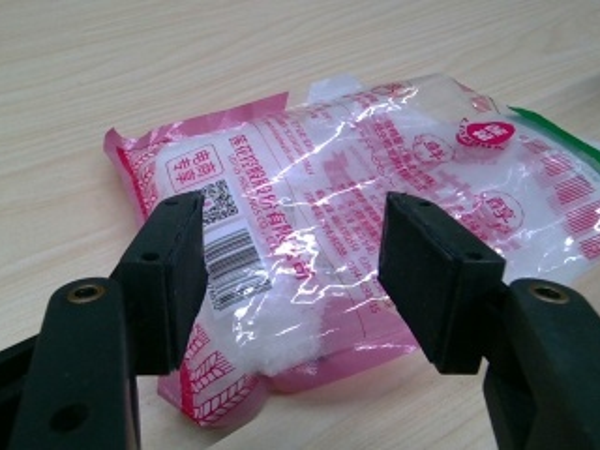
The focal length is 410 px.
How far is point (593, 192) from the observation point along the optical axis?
180 millimetres

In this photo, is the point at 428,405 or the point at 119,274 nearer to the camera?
the point at 119,274

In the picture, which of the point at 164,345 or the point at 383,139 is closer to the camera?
the point at 164,345

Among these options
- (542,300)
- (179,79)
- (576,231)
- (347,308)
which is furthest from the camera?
(179,79)

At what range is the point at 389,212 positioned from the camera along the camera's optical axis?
0.339ft

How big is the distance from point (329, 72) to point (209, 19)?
11.3cm

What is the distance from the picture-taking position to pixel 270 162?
17.9 centimetres

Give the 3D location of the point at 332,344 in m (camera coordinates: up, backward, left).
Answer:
(-0.041, -0.142, -0.011)

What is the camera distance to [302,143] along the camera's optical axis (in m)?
0.185

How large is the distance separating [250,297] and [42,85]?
0.215 m

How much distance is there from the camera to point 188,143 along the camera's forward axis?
0.643 feet

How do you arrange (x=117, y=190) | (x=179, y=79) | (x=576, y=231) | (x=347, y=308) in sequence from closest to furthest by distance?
(x=347, y=308)
(x=576, y=231)
(x=117, y=190)
(x=179, y=79)

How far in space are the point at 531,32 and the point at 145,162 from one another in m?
0.324

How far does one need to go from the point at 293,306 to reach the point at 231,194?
55 mm

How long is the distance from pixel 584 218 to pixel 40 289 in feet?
0.744

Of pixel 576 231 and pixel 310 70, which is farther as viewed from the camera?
pixel 310 70

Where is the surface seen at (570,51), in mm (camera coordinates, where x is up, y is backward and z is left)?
(133, -326, -206)

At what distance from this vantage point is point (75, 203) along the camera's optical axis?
19.2 centimetres

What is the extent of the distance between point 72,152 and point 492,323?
0.218 metres

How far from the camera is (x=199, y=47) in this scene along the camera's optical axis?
28.8 cm

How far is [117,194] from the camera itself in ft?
0.652

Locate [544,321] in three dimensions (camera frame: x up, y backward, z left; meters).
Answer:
(-0.015, -0.067, -0.039)

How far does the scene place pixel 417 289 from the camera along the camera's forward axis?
0.301ft
